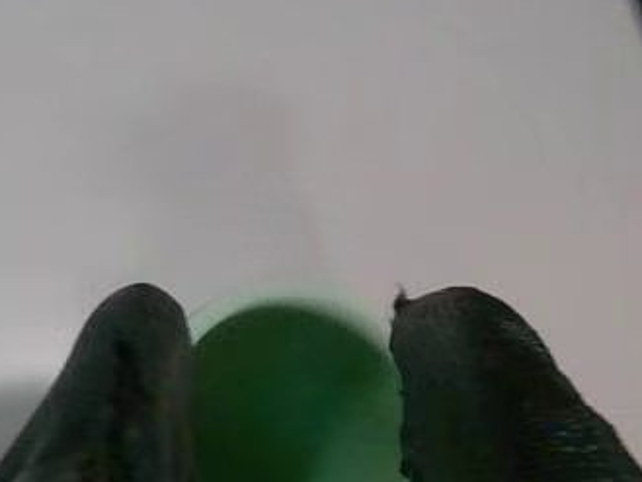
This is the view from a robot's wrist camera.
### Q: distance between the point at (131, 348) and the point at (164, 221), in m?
I'd say 0.171 m.

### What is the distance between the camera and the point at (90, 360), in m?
The depth is 0.074 m.

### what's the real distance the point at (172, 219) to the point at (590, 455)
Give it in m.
Around 0.195 m.

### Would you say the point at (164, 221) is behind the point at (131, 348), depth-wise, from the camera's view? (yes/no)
Yes.

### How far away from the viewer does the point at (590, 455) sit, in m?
Roughly 0.066 m.

